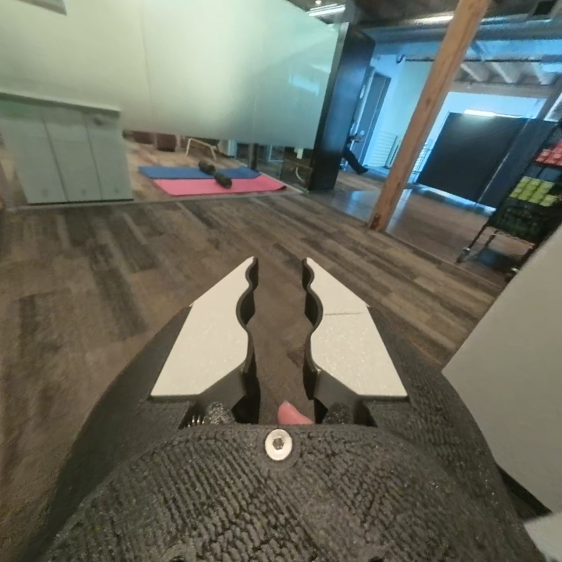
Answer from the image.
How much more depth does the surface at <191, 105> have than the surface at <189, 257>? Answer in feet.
About 1.8 feet
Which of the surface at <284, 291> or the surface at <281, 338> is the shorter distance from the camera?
The surface at <281, 338>
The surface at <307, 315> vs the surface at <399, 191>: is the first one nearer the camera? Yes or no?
Yes
